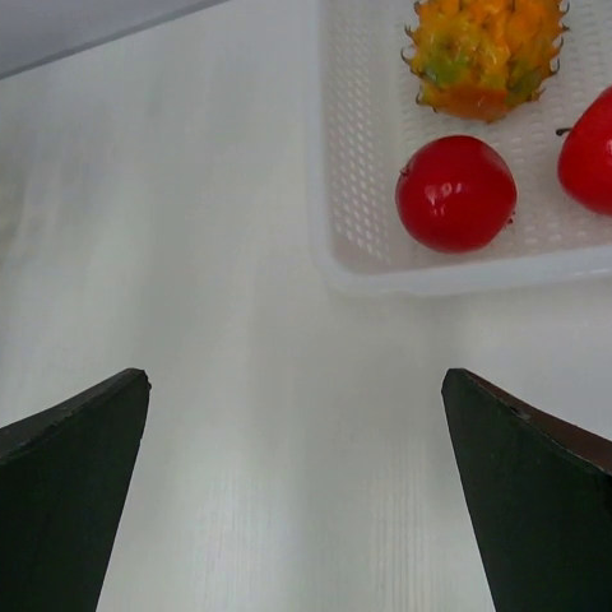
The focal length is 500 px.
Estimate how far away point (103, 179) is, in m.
0.547
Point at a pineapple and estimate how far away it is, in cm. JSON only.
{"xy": [486, 51], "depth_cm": 30.9}
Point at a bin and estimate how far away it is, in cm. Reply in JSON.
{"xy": [339, 166], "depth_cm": 34.1}
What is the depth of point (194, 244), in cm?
47.3
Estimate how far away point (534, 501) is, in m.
0.093
